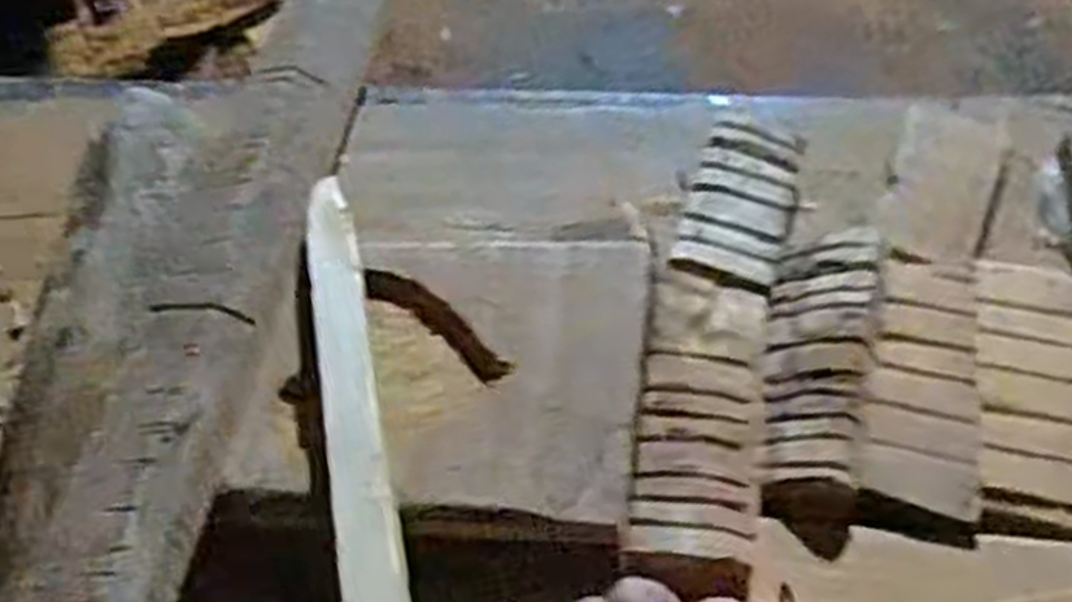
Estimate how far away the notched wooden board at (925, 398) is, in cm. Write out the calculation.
Opposite edges: (920, 260), (920, 525)
Physical span ≈ 11.6 cm
Apparent span = 525 − 260 = 265 px
Focal length ≈ 1160 px
Distance from the camera = focal length × physical span ÷ apparent span = 1160 × 11.6 ÷ 265 = 50.8 cm
